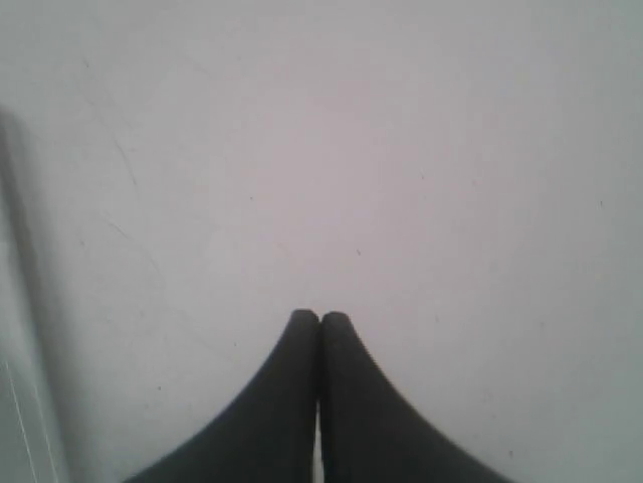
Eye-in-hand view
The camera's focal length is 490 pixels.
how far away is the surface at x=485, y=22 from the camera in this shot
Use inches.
12.4
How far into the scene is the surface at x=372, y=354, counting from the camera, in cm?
26.3
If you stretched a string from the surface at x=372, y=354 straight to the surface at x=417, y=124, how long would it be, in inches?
5.4
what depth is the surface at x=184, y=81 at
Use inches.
11.8
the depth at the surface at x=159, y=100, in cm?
29.5
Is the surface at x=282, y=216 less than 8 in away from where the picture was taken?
No
